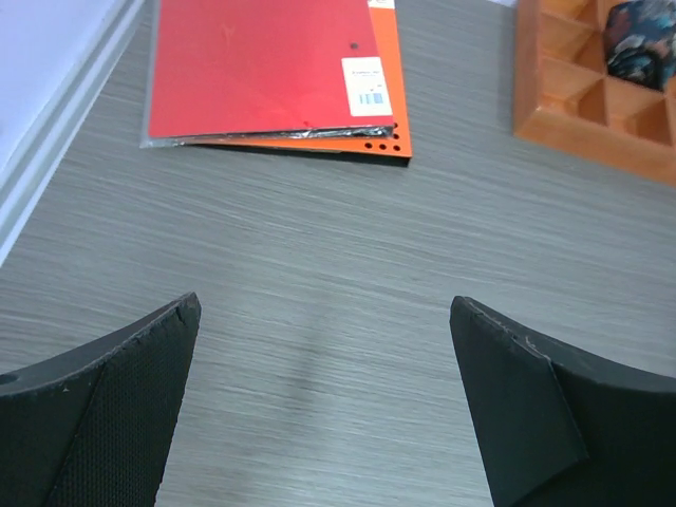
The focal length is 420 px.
**Question:** How far back from the lens is pixel (489, 377)?
**Answer:** 4.6 in

**Question:** Which of pixel (578, 323) or pixel (91, 443) is the shorter distance from the camera?
**Answer:** Pixel (91, 443)

**Question:** How much distance separates the camera from pixel (102, 156)?
**Answer:** 14.9 in

**Question:** Quick one: depth of pixel (209, 329)?
**Answer:** 13.3 in

**Question:** i need the depth for pixel (280, 261)
**Answer:** 14.6 in

**Question:** Pixel (86, 58) — depth?
**Answer:** 16.4 in

